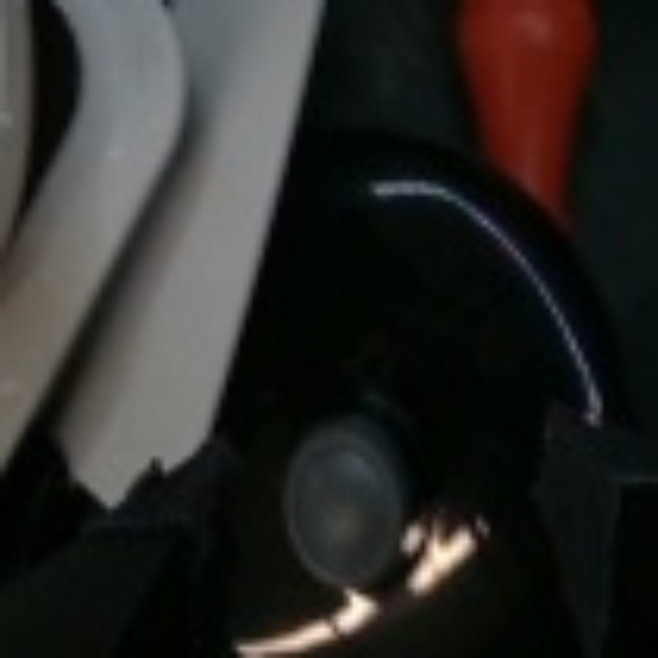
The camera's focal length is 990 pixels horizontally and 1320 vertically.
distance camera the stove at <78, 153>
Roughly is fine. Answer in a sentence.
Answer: From where the picture was taken, the stove at <78, 153> is about 9 inches away.
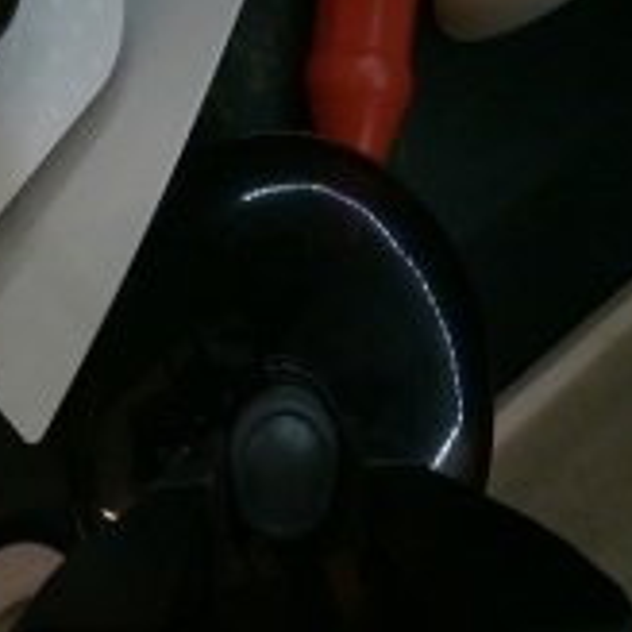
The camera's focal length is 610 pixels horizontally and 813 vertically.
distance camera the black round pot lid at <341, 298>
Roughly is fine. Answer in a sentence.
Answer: From where the picture was taken, the black round pot lid at <341, 298> is about 6 inches away.
